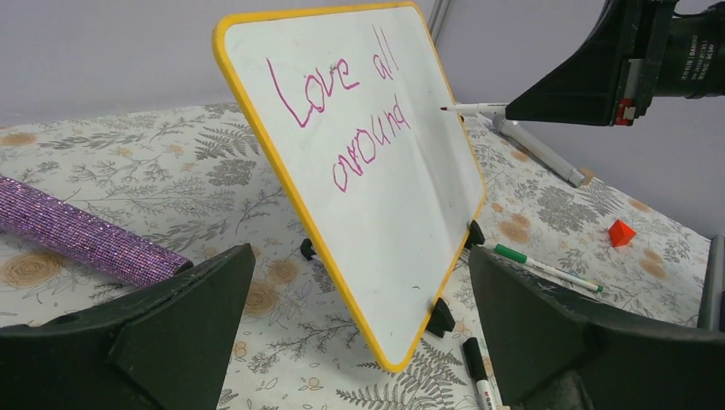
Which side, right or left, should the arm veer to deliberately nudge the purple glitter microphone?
left
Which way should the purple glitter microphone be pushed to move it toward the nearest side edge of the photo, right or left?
left
